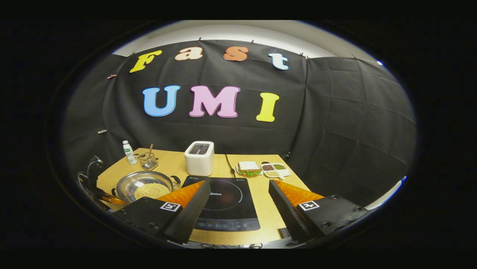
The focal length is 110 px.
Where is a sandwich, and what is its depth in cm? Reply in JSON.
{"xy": [249, 169], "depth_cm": 56.5}
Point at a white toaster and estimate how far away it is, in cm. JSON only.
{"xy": [199, 152], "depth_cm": 52.3}
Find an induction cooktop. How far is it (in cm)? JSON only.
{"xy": [229, 213], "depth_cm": 29.3}
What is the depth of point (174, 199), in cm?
8.5
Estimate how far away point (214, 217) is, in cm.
26.7
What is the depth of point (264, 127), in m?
0.95
